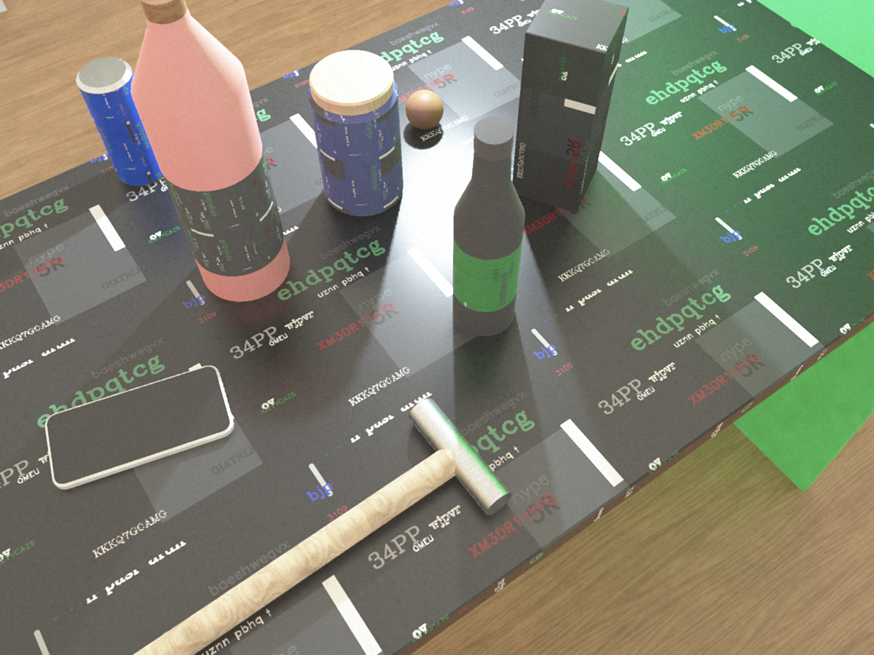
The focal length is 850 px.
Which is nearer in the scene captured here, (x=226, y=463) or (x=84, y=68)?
(x=226, y=463)

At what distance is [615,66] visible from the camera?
80.1 cm

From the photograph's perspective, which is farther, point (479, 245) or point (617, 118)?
point (617, 118)

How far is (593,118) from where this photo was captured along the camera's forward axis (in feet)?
2.582

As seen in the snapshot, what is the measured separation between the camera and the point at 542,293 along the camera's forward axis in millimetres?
834

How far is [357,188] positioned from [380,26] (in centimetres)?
160.9

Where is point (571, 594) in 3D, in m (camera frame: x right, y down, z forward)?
(0.227, 0.452, 1.436)

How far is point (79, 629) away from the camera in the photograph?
65.7cm

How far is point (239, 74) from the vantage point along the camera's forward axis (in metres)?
0.661

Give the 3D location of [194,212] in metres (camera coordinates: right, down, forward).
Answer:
(-0.208, -0.098, 0.730)

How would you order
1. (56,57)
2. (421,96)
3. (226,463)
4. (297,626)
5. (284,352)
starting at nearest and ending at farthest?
1. (297,626)
2. (226,463)
3. (284,352)
4. (421,96)
5. (56,57)

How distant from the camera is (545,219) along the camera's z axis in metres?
0.888

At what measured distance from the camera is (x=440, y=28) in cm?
107.0

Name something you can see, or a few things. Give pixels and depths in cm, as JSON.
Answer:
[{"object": "hammer", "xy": [344, 532], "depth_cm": 67.3}, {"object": "can", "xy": [119, 119], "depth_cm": 84.1}]

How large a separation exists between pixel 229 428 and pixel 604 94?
462mm

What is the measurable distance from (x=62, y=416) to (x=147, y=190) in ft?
0.923

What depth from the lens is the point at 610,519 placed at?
1510 mm

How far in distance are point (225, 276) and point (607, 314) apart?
366 millimetres
